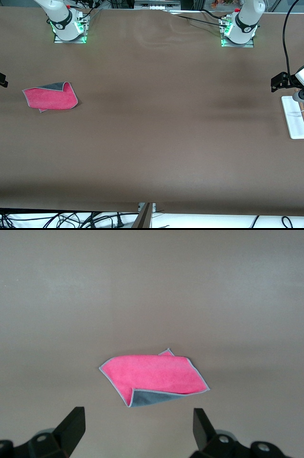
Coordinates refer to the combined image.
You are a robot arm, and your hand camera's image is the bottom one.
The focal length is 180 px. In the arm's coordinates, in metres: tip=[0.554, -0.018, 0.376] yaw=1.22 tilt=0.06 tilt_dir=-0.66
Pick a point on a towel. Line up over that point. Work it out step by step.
Towel: pixel (154, 379)
Spot straight below the gripper: (150, 343)
Gap right in the picture ≈ 0.011 m
Gap up in the picture ≈ -0.114 m
Picture right, in the arm's axes = (cos(yaw), sin(yaw)) = (cos(1.22), sin(1.22)) = (0.344, 0.939)
Picture up, in the arm's axes = (-sin(yaw), cos(yaw)) = (-0.939, 0.344)
Move = gap right × picture right + gap up × picture up = 0.011 × (0.344, 0.939) + (-0.114) × (-0.939, 0.344) = (0.111, -0.029) m
Target = tip + move = (0.554, -0.018) + (0.111, -0.029) = (0.665, -0.047) m
Distance to move = √(0.111² + (-0.029)²) = 0.115 m
Lined up before moving (within 0.02 m)? 0.115 ≥ 0.02, so no
